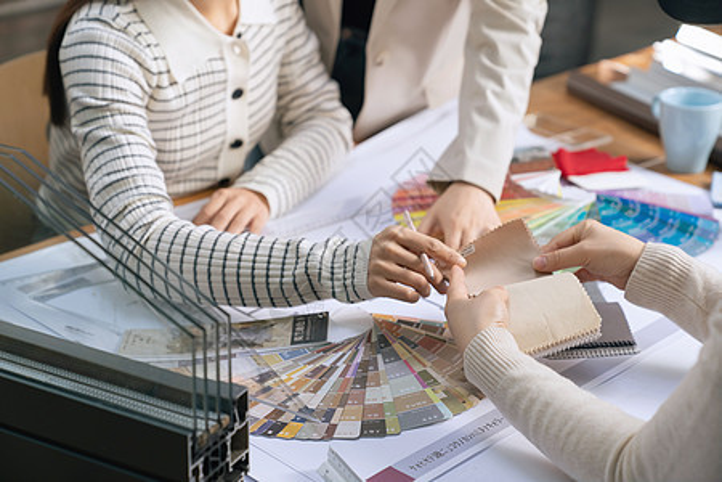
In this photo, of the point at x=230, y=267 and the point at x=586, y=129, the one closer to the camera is the point at x=230, y=267.
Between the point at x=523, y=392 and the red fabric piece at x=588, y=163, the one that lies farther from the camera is the red fabric piece at x=588, y=163.
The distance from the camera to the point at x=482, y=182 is 167 cm.
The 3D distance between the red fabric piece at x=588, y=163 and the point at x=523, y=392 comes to 63 cm.
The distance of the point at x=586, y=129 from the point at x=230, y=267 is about 68 cm.
